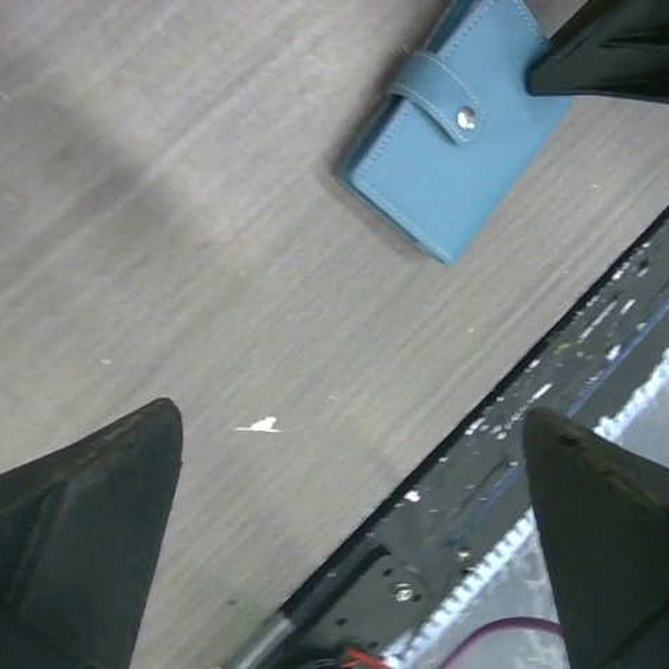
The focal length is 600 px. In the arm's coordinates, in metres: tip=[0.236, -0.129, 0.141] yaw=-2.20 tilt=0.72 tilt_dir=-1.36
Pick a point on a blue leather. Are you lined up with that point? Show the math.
Blue leather: at (431, 167)
Going straight down, the gripper lands at: (198, 286)
Offset right in the image ≈ 0.101 m
Offset up in the image ≈ 0.046 m
Image right, in the arm's axes = (cos(yaw), sin(yaw)) = (cos(-2.20), sin(-2.20)) = (-0.589, -0.808)
Image up, in the arm's axes = (-sin(yaw), cos(yaw)) = (0.808, -0.589)
Move = offset right × image right + offset up × image up = 0.101 × (-0.589, -0.808) + 0.046 × (0.808, -0.589) = (-0.022, -0.109) m
Target = tip + move = (0.236, -0.129) + (-0.022, -0.109) = (0.214, -0.238) m
Length of the move = √((-0.022)² + (-0.109)²) = 0.111 m
Lined up (within 0.02 m)? 0.111 ≥ 0.02, so no
